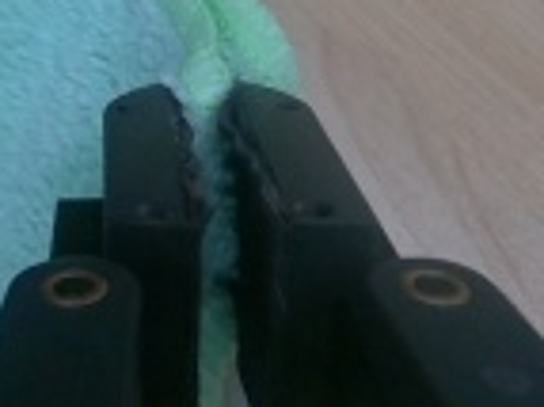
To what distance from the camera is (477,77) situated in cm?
16.0

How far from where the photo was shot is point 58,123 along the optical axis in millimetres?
137

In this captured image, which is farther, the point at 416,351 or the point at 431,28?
the point at 431,28

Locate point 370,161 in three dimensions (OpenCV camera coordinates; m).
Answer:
(0.017, -0.008, 0.154)

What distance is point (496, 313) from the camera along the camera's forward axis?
0.241ft

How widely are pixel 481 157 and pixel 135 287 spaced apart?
9.7 cm

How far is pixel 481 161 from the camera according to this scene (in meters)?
0.156

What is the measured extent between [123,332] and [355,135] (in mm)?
94

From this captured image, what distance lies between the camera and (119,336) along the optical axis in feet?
0.221

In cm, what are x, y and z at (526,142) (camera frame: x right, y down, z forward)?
(4.5, -1.1, 15.7)

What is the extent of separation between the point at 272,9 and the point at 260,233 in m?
0.086

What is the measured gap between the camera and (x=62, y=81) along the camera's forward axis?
0.141 metres

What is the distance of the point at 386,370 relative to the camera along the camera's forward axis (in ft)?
0.233

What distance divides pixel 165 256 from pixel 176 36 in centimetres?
7.0

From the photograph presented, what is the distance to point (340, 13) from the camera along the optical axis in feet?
0.534

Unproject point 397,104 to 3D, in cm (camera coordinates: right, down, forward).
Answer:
(2.2, -1.9, 15.8)

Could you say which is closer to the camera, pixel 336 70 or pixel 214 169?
pixel 214 169

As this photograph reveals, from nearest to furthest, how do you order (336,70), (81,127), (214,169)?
1. (214,169)
2. (81,127)
3. (336,70)

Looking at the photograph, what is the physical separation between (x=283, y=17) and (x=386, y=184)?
3.8 centimetres

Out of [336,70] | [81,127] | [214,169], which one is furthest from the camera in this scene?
[336,70]

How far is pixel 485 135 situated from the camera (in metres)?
0.157

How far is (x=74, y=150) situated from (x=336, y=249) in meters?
0.067
